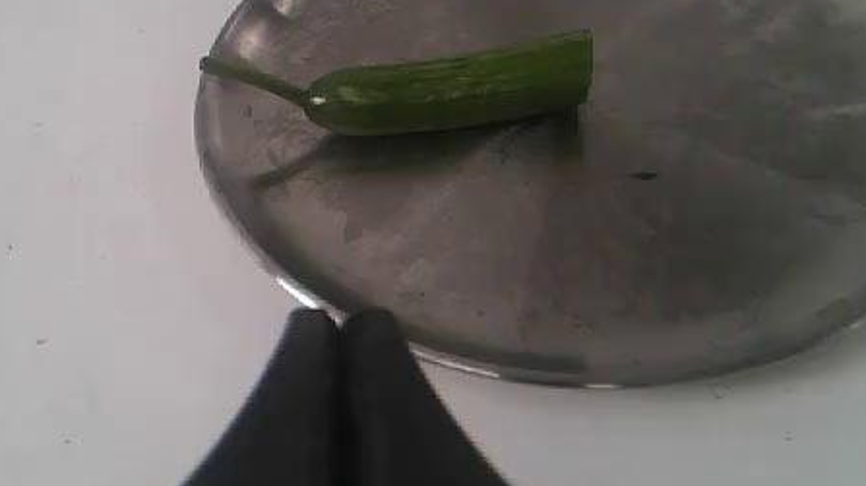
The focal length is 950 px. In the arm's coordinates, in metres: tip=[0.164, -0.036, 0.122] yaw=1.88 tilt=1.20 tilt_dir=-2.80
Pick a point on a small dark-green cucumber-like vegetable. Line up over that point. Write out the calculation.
Small dark-green cucumber-like vegetable: at (518, 80)
Where the gripper would land: below the image
Offset right in the image ≈ 0.052 m
Offset up in the image ≈ 0.182 m
Image right, in the arm's axes = (cos(yaw), sin(yaw)) = (cos(1.88), sin(1.88)) = (-0.304, 0.953)
Image up, in the arm's axes = (-sin(yaw), cos(yaw)) = (-0.953, -0.304)
Move = offset right × image right + offset up × image up = 0.052 × (-0.304, 0.953) + 0.182 × (-0.953, -0.304) = (-0.189, -0.006) m
Target = tip + move = (0.164, -0.036) + (-0.189, -0.006) = (-0.025, -0.042) m
Length of the move = √((-0.189)² + (-0.006)²) = 0.189 m
Lined up before moving (within 0.02 m)? 0.189 ≥ 0.02, so no
